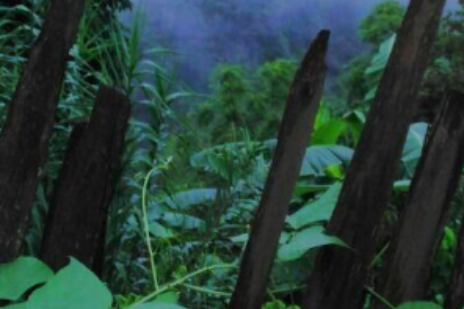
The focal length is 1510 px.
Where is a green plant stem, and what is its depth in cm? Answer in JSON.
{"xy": [146, 229], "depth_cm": 190.5}
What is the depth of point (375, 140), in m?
1.792
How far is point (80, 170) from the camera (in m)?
1.784
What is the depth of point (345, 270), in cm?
177.5
